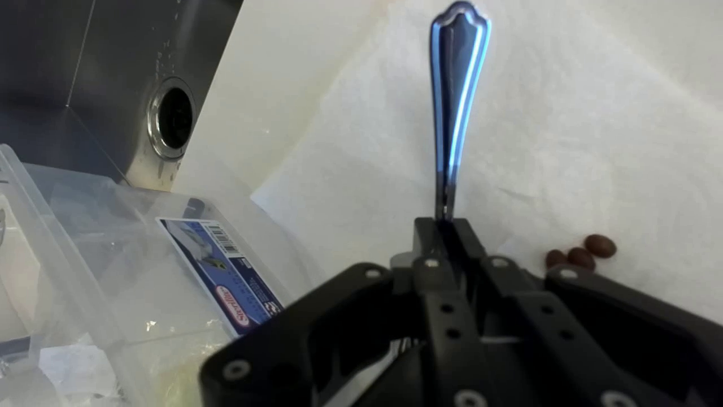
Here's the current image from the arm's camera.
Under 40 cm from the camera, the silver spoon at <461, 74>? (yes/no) Yes.
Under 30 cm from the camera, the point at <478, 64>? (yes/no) Yes.
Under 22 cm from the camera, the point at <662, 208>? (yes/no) Yes.
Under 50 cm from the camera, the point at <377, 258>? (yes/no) Yes.
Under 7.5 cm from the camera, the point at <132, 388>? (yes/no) No.
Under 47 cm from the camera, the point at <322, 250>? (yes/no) Yes.
